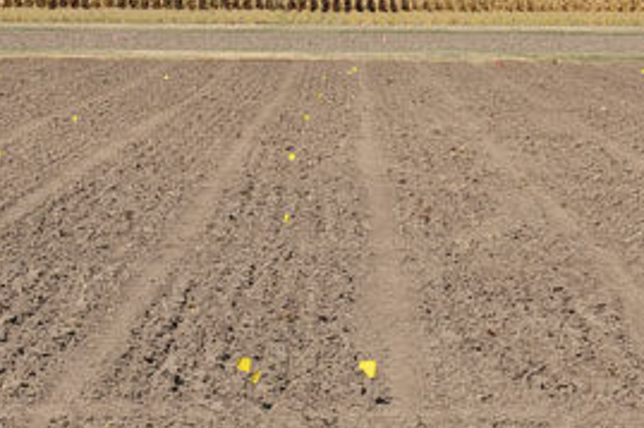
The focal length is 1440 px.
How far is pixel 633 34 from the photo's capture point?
4648 centimetres

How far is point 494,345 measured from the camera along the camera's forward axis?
727 cm

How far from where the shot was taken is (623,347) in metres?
7.25

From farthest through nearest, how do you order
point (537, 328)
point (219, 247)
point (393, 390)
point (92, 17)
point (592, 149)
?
point (92, 17)
point (592, 149)
point (219, 247)
point (537, 328)
point (393, 390)

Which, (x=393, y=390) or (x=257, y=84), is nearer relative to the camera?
(x=393, y=390)

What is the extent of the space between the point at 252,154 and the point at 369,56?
19112 mm

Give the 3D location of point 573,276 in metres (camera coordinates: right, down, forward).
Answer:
(1.56, 0.39, 8.94)

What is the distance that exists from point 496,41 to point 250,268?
32.8 m

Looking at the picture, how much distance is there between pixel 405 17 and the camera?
59916 millimetres

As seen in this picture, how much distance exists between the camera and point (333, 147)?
50.7ft

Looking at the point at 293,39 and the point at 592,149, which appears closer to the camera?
the point at 592,149

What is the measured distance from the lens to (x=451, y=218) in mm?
10965

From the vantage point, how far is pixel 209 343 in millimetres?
7219

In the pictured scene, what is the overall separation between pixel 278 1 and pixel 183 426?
60986 mm

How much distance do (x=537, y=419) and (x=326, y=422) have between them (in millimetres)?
892

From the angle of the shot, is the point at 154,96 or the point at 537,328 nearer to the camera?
the point at 537,328

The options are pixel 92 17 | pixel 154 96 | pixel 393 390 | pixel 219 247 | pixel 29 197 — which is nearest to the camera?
pixel 393 390

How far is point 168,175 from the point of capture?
1307 centimetres

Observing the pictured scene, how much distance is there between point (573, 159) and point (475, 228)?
4312mm

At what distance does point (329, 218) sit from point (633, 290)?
302 centimetres

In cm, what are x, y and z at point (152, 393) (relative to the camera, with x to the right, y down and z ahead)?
(-76, 80, 636)

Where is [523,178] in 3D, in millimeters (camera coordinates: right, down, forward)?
(1827, -324, 13123)

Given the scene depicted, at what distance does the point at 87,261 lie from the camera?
9.19 meters
